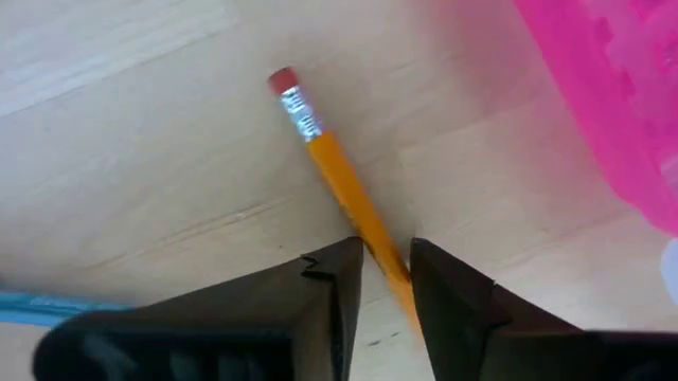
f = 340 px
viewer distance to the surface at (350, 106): 8.8 centimetres.
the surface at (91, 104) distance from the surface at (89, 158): 1.4 centimetres.
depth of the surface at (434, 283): 8.3 centimetres.
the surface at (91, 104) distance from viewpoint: 8.4 centimetres.
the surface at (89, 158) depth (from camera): 8.8 centimetres.
